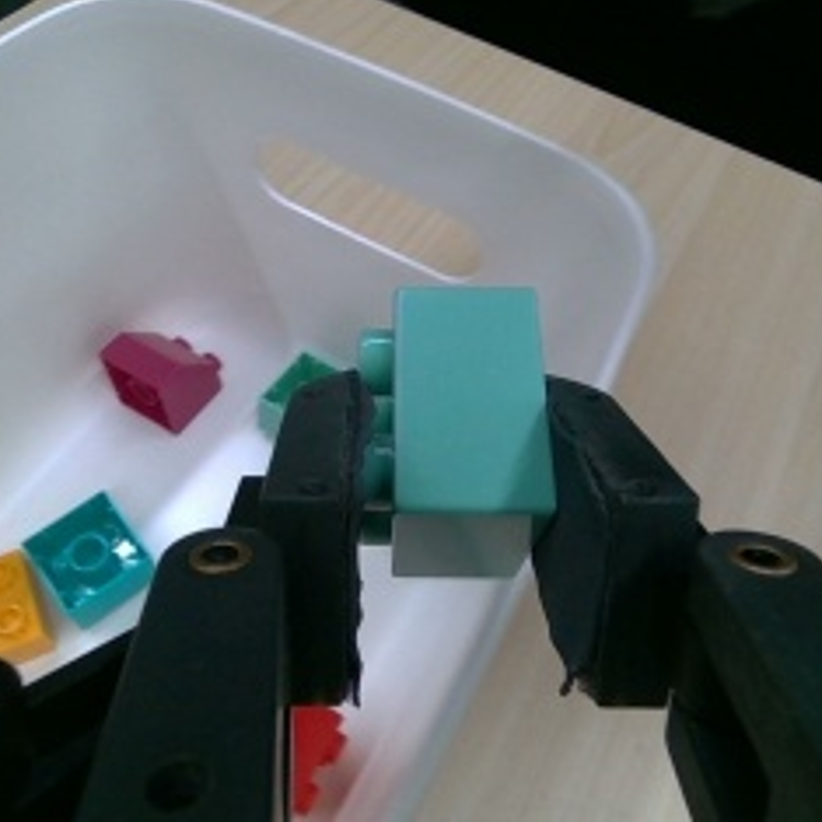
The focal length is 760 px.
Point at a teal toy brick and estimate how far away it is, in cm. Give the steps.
Location: (85, 550)
Edge pixels: (63, 519), (119, 604)
Apparent size = sqrt((119 - 63)^2 + (604 - 519)^2) = 102 px
Physical size: about 3.5 cm
Distance = focal length * physical size / apparent size = 760 * 3.5 / 102 = 26.1 cm
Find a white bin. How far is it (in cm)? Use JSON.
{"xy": [40, 208], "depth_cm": 23.9}
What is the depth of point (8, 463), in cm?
27.9
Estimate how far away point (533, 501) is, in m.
0.089
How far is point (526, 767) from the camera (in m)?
0.253
